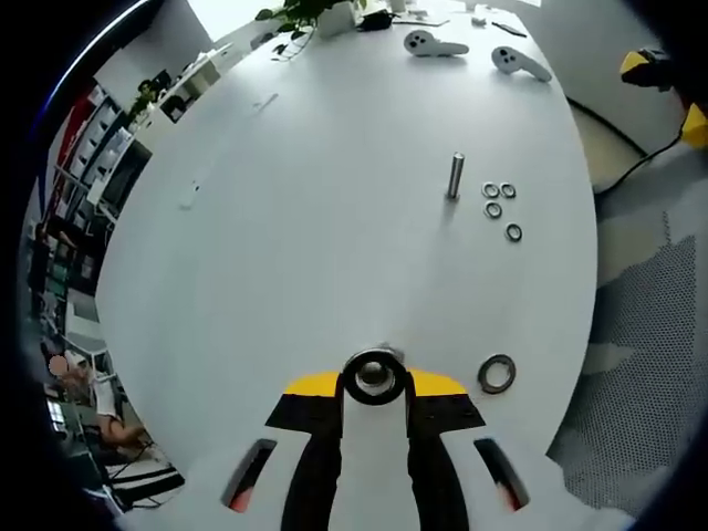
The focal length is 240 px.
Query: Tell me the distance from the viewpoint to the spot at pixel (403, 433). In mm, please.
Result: Close to 162 mm.
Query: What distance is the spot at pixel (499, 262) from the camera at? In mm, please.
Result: 188 mm from the camera.
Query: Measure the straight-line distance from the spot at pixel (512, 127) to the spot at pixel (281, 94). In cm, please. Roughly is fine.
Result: About 42 cm apart.
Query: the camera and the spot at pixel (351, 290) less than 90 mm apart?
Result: no
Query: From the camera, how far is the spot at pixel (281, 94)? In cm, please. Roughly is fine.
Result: The depth is 35 cm.
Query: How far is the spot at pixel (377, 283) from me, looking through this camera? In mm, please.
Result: 203 mm.
